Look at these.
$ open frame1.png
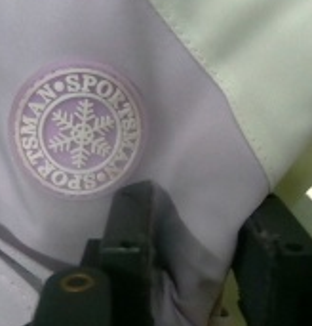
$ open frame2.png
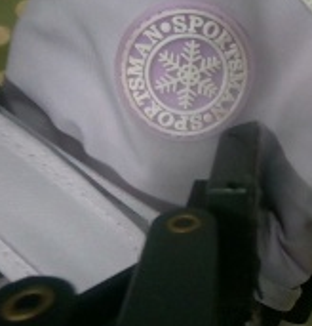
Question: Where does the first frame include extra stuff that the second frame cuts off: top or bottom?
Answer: Top

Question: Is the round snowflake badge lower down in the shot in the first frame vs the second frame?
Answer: Yes

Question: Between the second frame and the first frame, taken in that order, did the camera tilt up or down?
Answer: Up

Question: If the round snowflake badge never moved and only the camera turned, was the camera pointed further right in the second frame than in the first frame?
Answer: No

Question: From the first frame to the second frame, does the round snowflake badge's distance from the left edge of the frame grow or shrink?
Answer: Grow

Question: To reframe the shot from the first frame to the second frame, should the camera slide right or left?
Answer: Left

